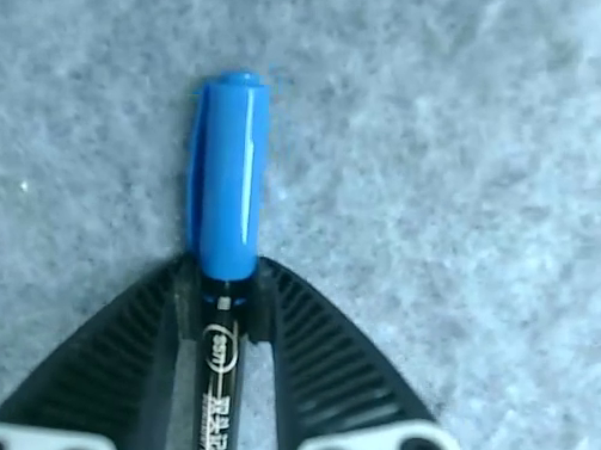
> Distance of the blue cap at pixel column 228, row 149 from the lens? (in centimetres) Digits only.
11.8
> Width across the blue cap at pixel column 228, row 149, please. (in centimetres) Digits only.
1.8
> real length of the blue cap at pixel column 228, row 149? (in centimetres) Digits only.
4.6
